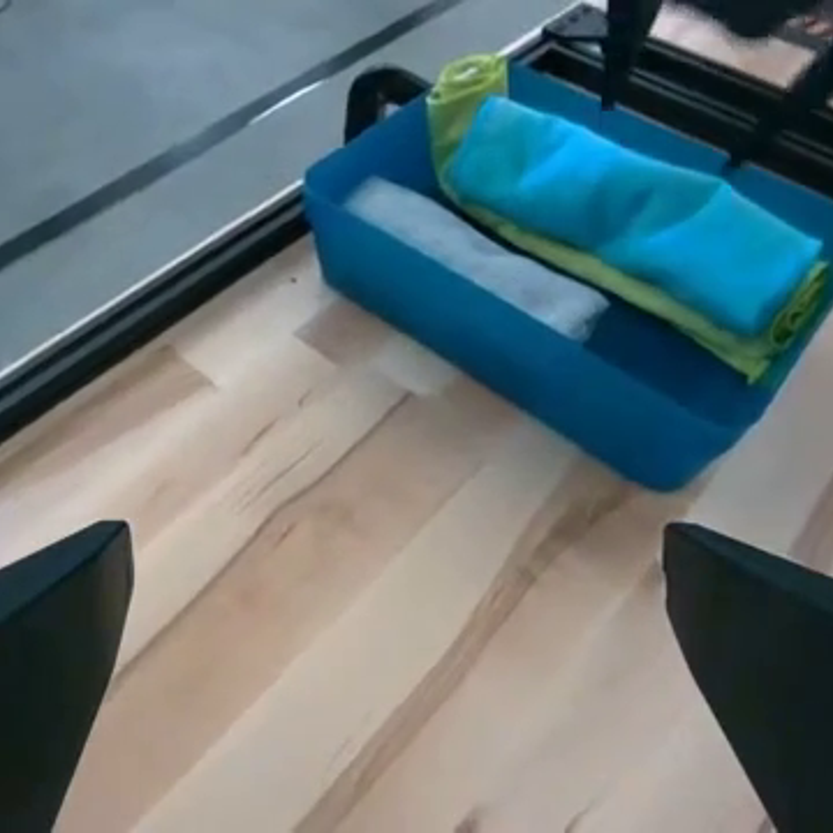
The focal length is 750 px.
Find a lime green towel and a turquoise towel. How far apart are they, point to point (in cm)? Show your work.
Lime green towel: at (475, 77), depth ≈ 43.1 cm
Turquoise towel: at (655, 216), depth ≈ 39.8 cm
Offset in the image plane ≈ 12.7 cm
Depth offset = 43.1 - 39.8 = 3.3 cm
Straight-line distance = √(offset in the image plane² + depth offset²) = √(12.7² + 3.3²) = 13.1 cm
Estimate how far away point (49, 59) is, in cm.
215.0
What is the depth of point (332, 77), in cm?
209.6
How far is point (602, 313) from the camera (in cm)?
42.2
